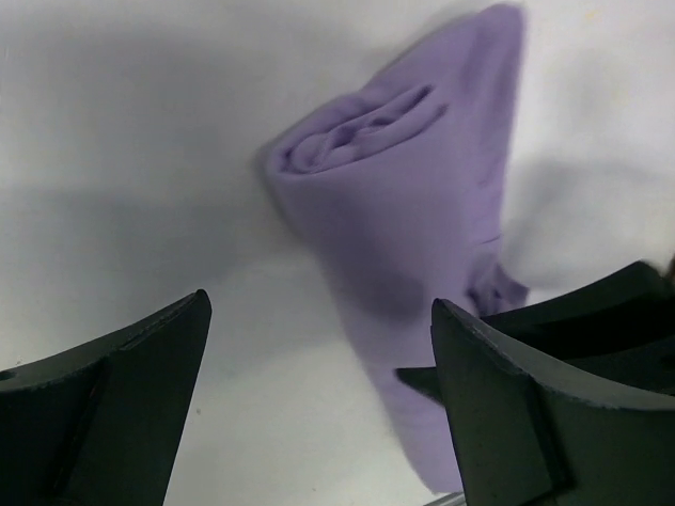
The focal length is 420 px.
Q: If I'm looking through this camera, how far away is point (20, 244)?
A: I'd say 0.137 m.
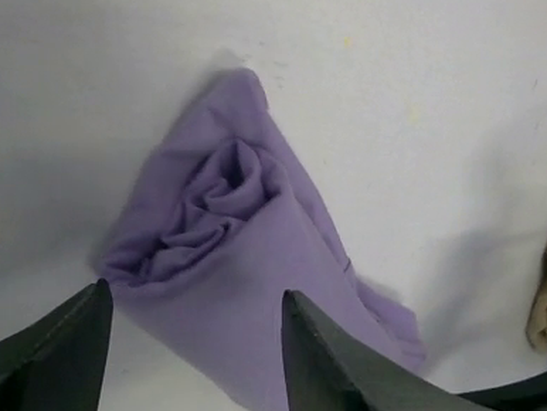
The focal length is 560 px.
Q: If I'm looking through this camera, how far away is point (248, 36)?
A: I'd say 0.220 m.
